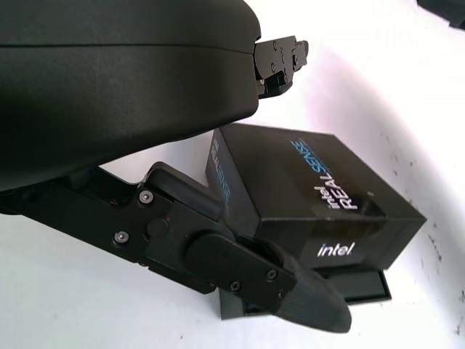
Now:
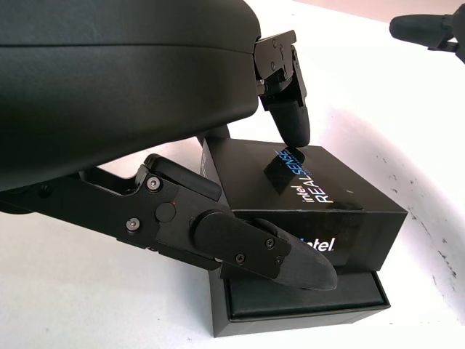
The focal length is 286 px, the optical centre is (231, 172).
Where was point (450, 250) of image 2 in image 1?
[439, 235]
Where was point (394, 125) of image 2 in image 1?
[399, 99]
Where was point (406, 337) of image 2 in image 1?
[392, 318]
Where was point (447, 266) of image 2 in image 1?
[435, 250]
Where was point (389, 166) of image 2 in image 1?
[392, 145]
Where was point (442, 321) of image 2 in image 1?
[424, 302]
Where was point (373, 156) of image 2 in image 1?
[376, 134]
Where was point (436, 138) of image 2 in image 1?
[439, 115]
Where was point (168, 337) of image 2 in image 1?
[174, 323]
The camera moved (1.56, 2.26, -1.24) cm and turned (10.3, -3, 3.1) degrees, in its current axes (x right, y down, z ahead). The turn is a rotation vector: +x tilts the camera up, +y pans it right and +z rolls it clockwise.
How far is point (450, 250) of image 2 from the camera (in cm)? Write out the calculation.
In image 1: (439, 235)
Lens distortion: small
Corrected for the turn = (439, 235) rotated by (-10.3, 3, -3.1) degrees = (481, 283)
Shift in y = 283 - 250 = 33 px
Pixels from centre = 283 - 172 = 111 px
Depth = (focal length * move down - pixels from centre * move ahead) / shift = (286 * 2.26 - 111 * (-1.24)) / 33 = (646.36 - (-137.64)) / 33 = 784 / 33 = 23.8 cm
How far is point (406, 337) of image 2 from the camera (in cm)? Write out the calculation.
In image 1: (392, 318)
Lens distortion: small
Corrected for the turn = (392, 318) rotated by (-10.3, 3, -3.1) degrees = (444, 386)
Shift in y = 386 - 337 = 49 px
Pixels from centre = 386 - 172 = 214 px
Depth = (focal length * move down - pixels from centre * move ahead) / shift = (286 * 2.26 - 214 * (-1.24)) / 49 = (646.36 - (-265.36)) / 49 = 911.72 / 49 = 18.6 cm
